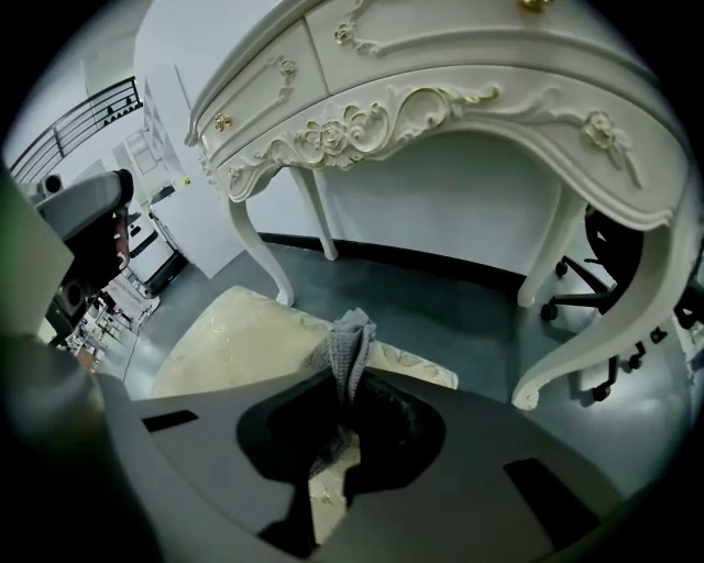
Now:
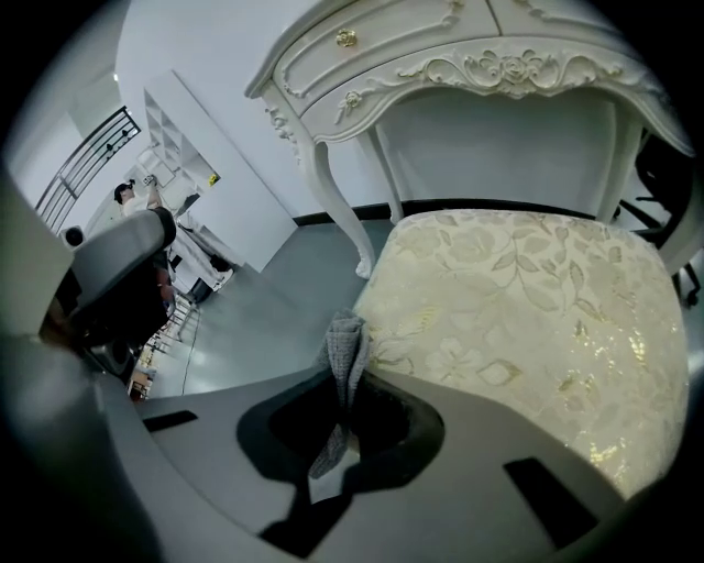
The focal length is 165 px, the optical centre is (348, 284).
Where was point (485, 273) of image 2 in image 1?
[207, 349]
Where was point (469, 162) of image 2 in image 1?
[392, 213]
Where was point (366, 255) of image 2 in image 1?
[283, 288]
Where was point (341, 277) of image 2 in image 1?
hidden
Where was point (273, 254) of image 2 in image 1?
[226, 263]
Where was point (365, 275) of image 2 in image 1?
[284, 304]
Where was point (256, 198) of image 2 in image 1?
[219, 208]
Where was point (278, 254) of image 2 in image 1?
[231, 264]
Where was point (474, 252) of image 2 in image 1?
[215, 334]
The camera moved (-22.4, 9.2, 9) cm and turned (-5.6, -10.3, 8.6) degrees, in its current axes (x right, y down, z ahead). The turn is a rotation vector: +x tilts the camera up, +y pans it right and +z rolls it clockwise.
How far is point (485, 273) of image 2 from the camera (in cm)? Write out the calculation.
In image 1: (207, 349)
Lens distortion: too large to triangulate
Estimated depth ≈ 10.0 cm
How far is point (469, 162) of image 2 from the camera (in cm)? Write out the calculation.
In image 1: (392, 213)
Lens distortion: too large to triangulate
Estimated depth ≈ 46.5 cm
